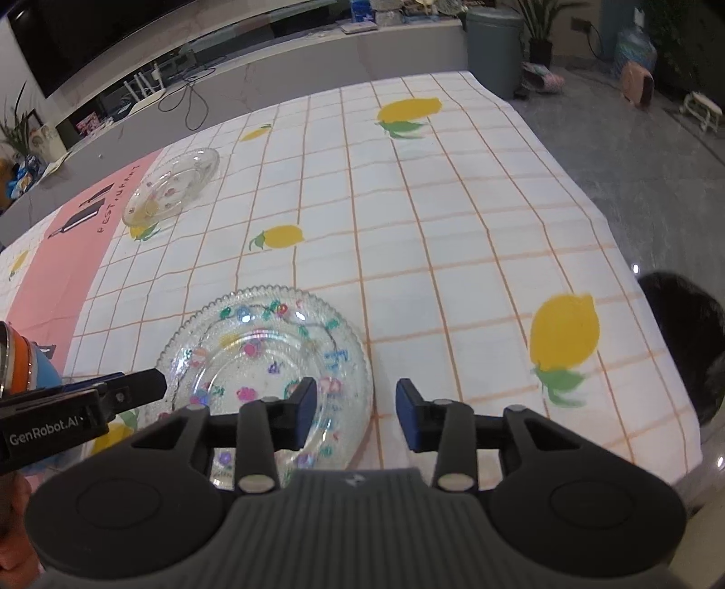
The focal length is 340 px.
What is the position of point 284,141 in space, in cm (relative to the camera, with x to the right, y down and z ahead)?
(-9.1, -20.3, 38.2)

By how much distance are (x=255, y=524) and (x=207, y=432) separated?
0.140 feet

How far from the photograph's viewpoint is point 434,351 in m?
0.205

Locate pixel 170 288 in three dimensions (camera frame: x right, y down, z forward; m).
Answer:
(-0.171, -0.015, 0.278)

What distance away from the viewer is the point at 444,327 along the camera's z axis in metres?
0.213

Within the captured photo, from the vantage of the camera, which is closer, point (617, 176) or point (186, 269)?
point (186, 269)

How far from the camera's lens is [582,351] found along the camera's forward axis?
18.5 centimetres

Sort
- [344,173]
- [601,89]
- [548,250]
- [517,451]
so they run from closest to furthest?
[517,451]
[548,250]
[344,173]
[601,89]

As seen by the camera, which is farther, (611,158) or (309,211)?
(611,158)

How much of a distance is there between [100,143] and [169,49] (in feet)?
1.910

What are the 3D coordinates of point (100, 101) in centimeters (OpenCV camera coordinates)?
(-141.7, -112.1, 120.5)

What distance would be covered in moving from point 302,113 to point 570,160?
930 millimetres

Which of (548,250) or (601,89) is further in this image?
(601,89)

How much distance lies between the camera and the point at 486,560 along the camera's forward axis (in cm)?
3.6

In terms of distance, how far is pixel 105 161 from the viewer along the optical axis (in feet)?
4.200

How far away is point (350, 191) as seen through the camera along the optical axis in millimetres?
302

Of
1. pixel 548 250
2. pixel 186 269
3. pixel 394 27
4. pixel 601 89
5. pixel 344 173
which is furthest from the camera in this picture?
pixel 601 89

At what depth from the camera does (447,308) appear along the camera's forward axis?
0.721 ft

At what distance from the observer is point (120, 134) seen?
1199 millimetres

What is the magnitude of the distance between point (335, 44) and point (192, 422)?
1.527 meters

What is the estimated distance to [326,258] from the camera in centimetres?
26.1

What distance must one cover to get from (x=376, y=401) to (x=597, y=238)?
22.3cm

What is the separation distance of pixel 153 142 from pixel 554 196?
66.69 inches
